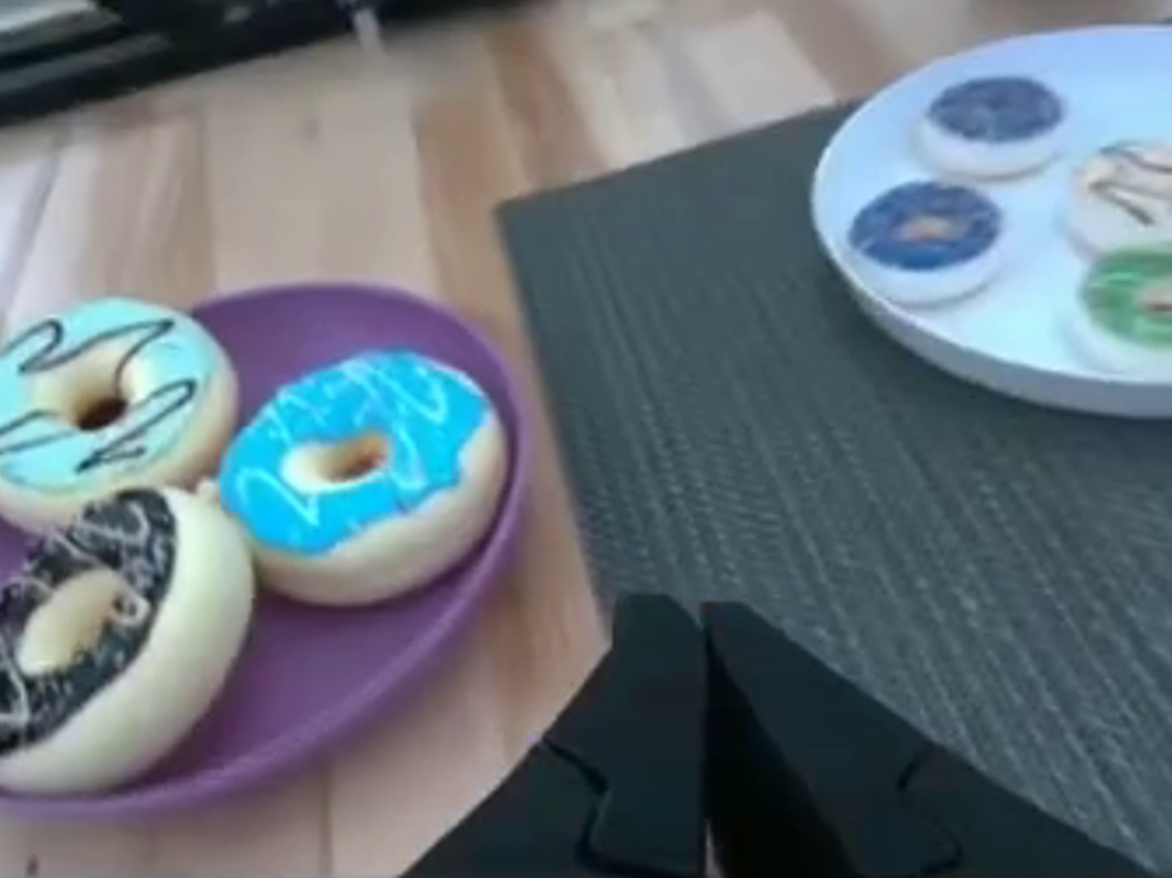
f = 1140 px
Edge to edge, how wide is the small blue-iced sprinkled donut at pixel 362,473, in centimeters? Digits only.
7.3

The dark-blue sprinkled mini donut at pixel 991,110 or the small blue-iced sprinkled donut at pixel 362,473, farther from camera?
dark-blue sprinkled mini donut

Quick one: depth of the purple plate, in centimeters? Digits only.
30.0

